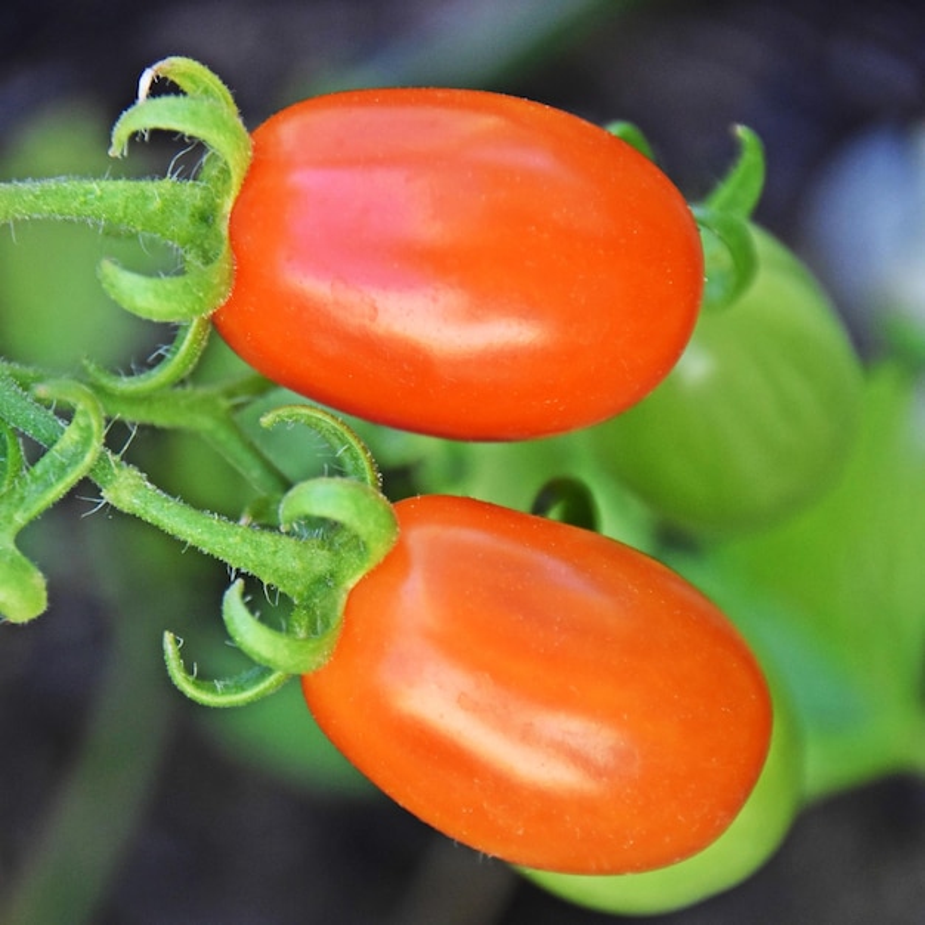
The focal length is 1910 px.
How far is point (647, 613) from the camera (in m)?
0.137
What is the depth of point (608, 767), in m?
0.134
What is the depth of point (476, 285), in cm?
13.0
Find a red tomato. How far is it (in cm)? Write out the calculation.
Location: (458, 262)
Opposite edges: (232, 235), (698, 293)
Size in pixels = √((698 − 232)² + (293 − 235)²) = 470 px
True size ≈ 3.2 cm
Depth = focal length × true size ÷ size in pixels = 1910 × 3.2 ÷ 470 = 13.0 cm
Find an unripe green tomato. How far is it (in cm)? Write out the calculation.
Location: (745, 407)
Opposite edges: (665, 519), (825, 294)
Size in pixels = √((825 − 665)² + (519 − 294)²) = 276 px
True size ≈ 2.7 cm
Depth = focal length × true size ÷ size in pixels = 1910 × 2.7 ÷ 276 = 18.7 cm
